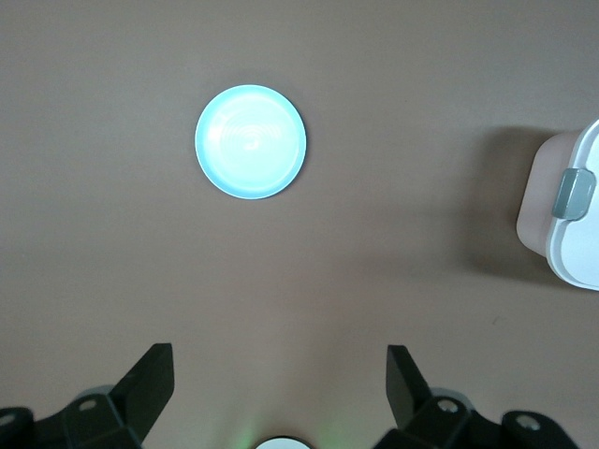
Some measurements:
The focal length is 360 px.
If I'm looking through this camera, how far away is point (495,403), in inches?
26.8 inches
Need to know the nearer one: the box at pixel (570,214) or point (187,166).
The box at pixel (570,214)
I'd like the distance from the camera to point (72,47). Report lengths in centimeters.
59.5 centimeters
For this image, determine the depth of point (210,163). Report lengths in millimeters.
610 millimeters
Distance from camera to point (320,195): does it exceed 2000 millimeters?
No
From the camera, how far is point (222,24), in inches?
22.8 inches
